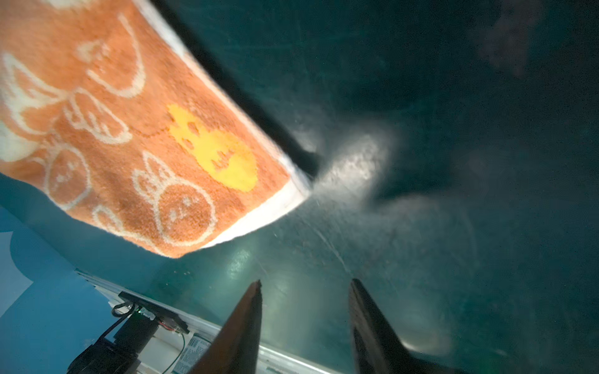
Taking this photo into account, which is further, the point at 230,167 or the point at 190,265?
the point at 190,265

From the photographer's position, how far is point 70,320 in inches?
23.13

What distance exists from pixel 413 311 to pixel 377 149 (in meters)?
0.117

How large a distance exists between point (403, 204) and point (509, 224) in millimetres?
40

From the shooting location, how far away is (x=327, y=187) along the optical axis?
0.106 meters

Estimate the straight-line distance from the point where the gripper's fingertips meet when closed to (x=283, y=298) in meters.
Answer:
0.122

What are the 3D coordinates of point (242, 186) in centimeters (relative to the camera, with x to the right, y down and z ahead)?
(-3.4, 0.6, 12.0)

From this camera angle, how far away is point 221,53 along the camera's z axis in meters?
0.087

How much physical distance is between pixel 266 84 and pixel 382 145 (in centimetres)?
5.4

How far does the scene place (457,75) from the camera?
6.5 centimetres

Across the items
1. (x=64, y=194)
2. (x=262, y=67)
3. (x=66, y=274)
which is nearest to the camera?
(x=262, y=67)

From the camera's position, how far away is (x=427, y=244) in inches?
4.14

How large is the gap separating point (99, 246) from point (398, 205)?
17.74 inches

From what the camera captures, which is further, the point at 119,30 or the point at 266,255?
the point at 266,255

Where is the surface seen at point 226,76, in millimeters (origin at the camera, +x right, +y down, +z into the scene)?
(-33, -41, 91)

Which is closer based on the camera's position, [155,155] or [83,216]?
[155,155]

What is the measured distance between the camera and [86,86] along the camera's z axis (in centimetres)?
11.5

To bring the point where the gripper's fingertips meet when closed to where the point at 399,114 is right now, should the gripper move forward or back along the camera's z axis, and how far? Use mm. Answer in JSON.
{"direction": "back", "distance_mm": 18}

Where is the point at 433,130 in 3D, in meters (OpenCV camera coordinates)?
(0.048, -0.015, 0.076)

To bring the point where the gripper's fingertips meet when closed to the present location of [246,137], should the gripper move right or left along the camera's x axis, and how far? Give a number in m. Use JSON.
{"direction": "left", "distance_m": 0.025}

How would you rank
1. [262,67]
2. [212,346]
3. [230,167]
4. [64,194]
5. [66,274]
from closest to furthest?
[212,346], [262,67], [230,167], [64,194], [66,274]

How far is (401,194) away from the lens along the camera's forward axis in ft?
0.311

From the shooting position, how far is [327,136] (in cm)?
9.2

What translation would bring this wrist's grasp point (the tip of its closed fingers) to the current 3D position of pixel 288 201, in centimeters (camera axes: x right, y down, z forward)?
(-0.6, -3.7, 2.0)

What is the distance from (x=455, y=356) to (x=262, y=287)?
159mm

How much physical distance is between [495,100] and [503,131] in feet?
0.035

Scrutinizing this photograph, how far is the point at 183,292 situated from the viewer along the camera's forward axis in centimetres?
31.3
